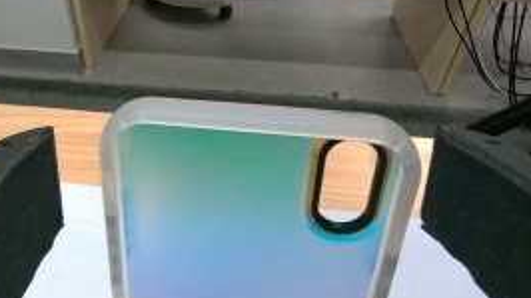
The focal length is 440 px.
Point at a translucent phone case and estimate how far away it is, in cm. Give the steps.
Position in the image: (232, 219)
Endpoints: (106, 229), (406, 229)
Size in pixels = 406 − 106 = 300 px
Actual size ≈ 7.5 cm
Depth = focal length × actual size / size in pixels = 440 × 7.5 / 300 = 11.0 cm
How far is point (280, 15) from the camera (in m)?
1.85
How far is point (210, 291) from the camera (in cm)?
12.4
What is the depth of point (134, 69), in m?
1.52
